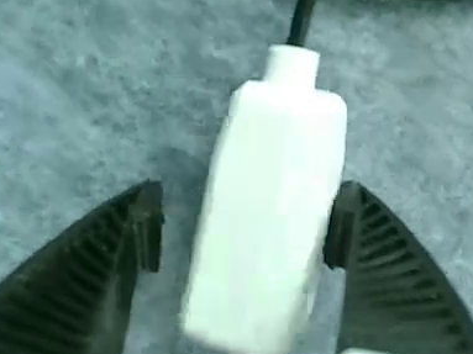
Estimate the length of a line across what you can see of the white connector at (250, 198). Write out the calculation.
Physical span ≈ 2.4 cm
Edge pixels: (206, 188), (329, 216)
Apparent span = √((329 - 206)² + (216 - 188)²) = 126 px
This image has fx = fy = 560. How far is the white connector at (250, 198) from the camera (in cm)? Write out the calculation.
Distance = focal length · physical span / apparent span = 560 · 2.4 / 126 = 10.7 cm
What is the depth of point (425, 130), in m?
0.127
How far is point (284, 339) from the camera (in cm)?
10.5
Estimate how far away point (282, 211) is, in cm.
10.4
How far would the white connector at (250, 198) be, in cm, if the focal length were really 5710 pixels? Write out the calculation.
Distance = focal length · physical span / apparent span = 5710 · 2.4 / 126 = 108.8 cm
